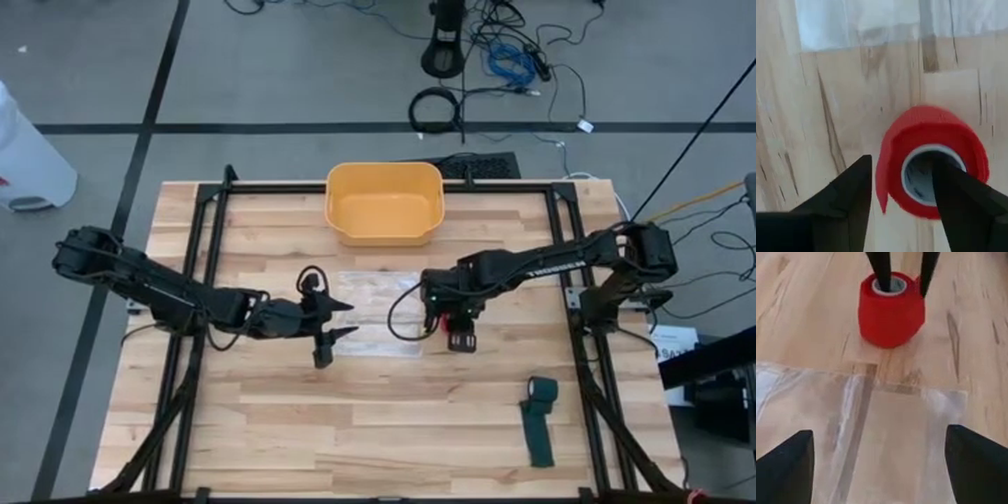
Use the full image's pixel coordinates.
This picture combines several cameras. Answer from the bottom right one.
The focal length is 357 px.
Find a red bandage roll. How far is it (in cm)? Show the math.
Pixel: (890, 311)
Edges: (891, 272), (891, 347)
Apparent span = 347 - 272 = 75 px
Actual span ≈ 6.8 cm
Depth = focal length · actual span / apparent span = 357 · 6.8 / 75 = 32.4 cm
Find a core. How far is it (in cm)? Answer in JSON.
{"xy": [890, 285], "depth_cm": 30.9}
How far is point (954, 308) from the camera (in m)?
0.376
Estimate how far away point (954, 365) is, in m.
0.318
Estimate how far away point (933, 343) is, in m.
0.339
